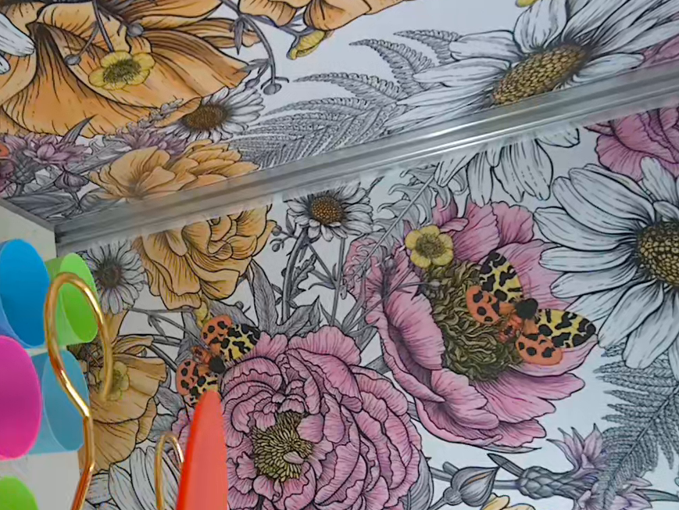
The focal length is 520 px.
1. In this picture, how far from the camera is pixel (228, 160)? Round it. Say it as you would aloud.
Thirty inches.
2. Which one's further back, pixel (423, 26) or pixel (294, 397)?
Pixel (294, 397).
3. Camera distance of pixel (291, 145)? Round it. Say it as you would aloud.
Thirty inches.
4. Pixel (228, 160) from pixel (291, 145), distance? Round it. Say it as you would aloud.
Four inches.
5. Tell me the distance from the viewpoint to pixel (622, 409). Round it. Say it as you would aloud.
Thirty-one inches.
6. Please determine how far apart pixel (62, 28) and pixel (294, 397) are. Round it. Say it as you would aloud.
Twenty-two inches.
